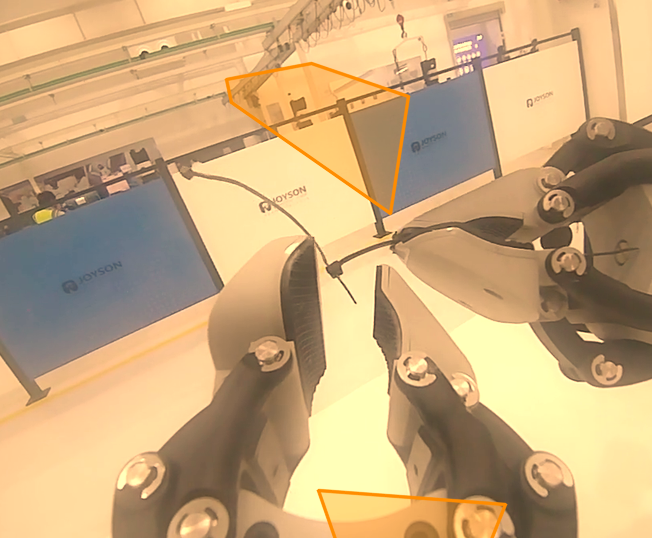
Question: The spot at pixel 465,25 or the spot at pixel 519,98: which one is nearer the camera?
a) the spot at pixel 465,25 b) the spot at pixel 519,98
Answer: b) the spot at pixel 519,98

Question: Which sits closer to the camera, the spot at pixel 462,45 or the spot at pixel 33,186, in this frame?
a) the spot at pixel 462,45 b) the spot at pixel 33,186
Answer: b) the spot at pixel 33,186

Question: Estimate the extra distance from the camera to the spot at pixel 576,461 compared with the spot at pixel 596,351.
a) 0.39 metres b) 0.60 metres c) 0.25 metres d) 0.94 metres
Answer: c) 0.25 metres

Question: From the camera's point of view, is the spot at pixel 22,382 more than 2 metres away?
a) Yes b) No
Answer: a) Yes

